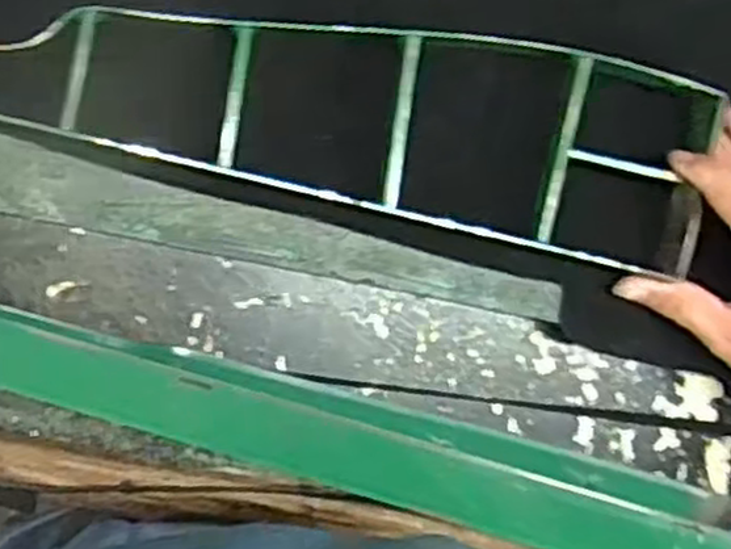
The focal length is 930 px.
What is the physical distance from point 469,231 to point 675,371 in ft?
0.568

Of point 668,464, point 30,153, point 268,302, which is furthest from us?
point 668,464

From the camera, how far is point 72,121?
0.440m

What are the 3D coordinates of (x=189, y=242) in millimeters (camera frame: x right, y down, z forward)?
(-94, -17, 493)

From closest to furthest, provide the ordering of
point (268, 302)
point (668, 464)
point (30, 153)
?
point (30, 153) → point (268, 302) → point (668, 464)

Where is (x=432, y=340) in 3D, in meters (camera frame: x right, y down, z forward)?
(0.037, 0.036, 0.541)

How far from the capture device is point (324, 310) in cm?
52.4

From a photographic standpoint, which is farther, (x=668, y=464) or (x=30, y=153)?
(x=668, y=464)

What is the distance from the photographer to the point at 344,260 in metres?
0.504

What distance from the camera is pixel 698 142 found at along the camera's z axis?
0.513 m

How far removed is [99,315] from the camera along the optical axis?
0.498 metres

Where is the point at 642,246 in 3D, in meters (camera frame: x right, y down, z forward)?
(0.153, -0.017, 0.536)

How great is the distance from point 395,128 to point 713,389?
253mm

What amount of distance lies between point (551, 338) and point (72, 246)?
0.274 metres

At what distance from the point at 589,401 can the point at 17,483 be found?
31.8cm

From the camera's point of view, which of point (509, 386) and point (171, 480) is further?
point (509, 386)

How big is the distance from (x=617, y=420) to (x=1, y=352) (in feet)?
1.133

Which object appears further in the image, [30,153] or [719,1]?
[719,1]

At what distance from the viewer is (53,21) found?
17.20 inches

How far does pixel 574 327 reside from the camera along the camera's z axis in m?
0.548

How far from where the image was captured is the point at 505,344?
55.0 cm

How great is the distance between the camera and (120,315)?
1.643ft

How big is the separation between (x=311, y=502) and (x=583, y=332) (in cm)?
17.9
